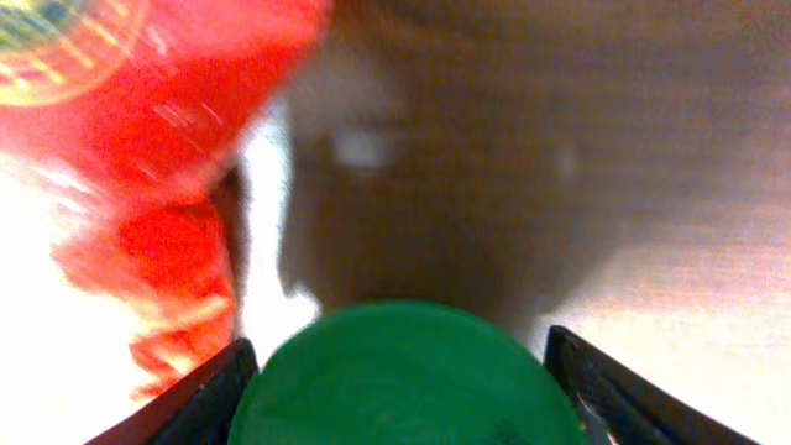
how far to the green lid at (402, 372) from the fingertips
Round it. 2 cm
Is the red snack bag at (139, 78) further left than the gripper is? Yes
